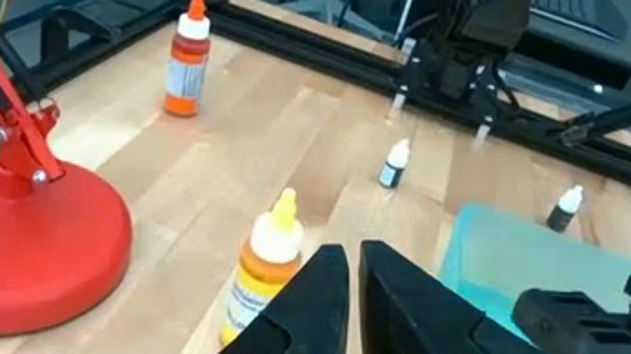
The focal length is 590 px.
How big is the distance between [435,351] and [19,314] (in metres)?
0.320

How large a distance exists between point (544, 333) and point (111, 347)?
236 mm

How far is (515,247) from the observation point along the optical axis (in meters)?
0.455

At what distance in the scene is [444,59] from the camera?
2.323 ft

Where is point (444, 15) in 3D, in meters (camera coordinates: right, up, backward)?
(0.152, 0.191, -0.696)

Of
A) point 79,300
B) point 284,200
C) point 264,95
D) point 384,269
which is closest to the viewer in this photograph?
point 384,269

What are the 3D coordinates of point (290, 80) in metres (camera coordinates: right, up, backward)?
(-0.031, 0.115, -0.703)

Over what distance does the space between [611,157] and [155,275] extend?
22.99 inches

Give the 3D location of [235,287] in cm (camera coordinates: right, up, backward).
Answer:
(-4.7, -6.5, -34.3)

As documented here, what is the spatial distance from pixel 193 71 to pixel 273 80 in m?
0.155

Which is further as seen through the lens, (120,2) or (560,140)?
(120,2)

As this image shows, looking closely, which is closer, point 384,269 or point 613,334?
point 384,269

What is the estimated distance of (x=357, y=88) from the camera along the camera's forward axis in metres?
0.731

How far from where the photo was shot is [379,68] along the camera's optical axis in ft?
2.527

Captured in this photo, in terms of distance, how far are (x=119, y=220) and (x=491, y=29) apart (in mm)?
450

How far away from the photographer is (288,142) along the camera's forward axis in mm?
583

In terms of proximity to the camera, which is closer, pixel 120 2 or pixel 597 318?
pixel 597 318

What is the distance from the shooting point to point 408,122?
0.691 meters

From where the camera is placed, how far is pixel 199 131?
55.9 cm

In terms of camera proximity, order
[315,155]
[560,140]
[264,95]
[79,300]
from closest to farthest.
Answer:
[79,300] < [315,155] < [264,95] < [560,140]

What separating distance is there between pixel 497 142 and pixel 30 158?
52.4cm

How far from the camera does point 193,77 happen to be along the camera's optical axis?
55.5cm

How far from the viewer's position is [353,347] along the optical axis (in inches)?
15.25
